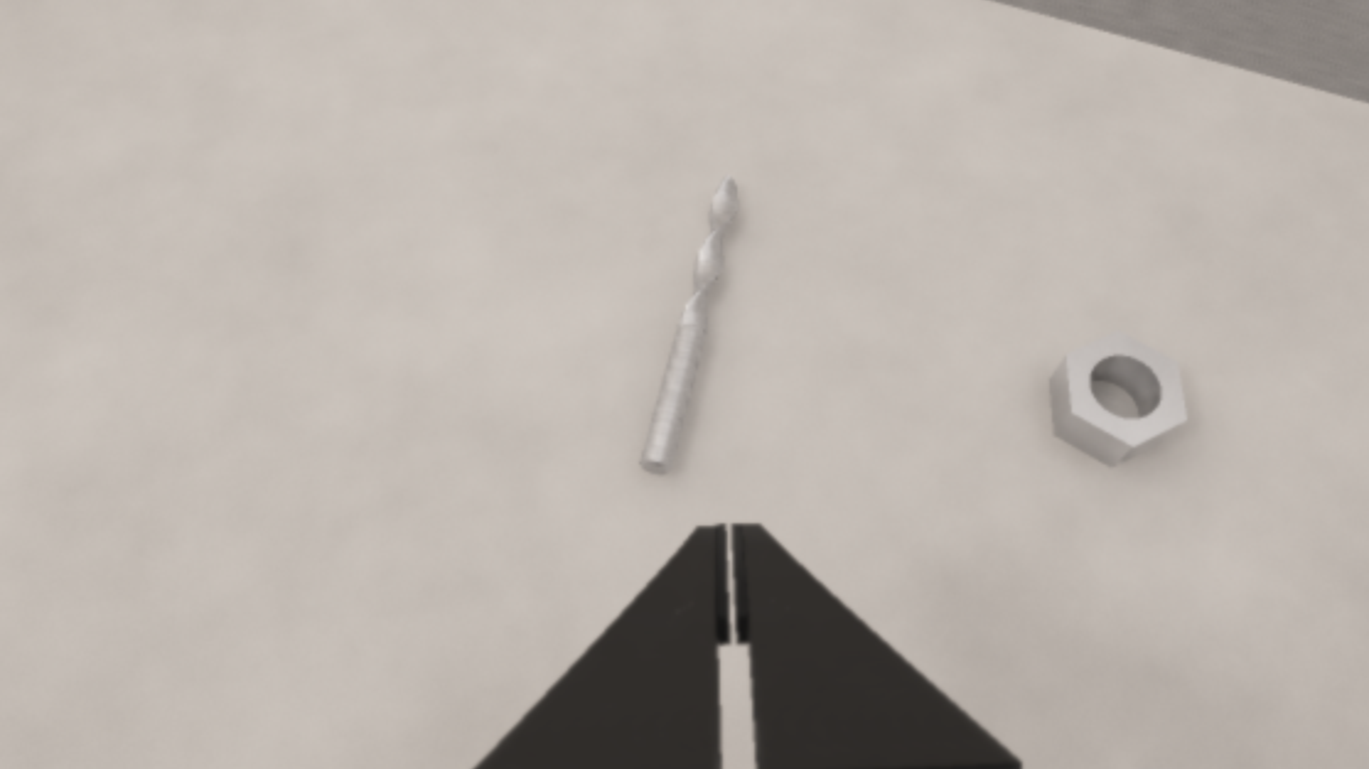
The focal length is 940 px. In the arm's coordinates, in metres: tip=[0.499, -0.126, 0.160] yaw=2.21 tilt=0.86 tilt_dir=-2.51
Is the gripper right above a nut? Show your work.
Nut: at (1134, 379)
Going straight down, the gripper lands at: (731, 631)
Gap right in the picture ≈ 0.123 m
Gap up in the picture ≈ 0.065 m
Picture right, in the arm's axes = (cos(yaw), sin(yaw)) = (cos(2.21), sin(2.21)) = (-0.597, 0.803)
Picture up, in the arm's axes = (-sin(yaw), cos(yaw)) = (-0.803, -0.597)
Move = gap right × picture right + gap up × picture up = 0.123 × (-0.597, 0.803) + 0.065 × (-0.803, -0.597) = (-0.126, 0.060) m
New position = tip + move = (0.499, -0.126) + (-0.126, 0.060) = (0.373, -0.066) m
Distance to move = √((-0.126)² + 0.060²) = 0.140 m
Lined up (within 0.02 m)? 0.140 ≥ 0.02, so no
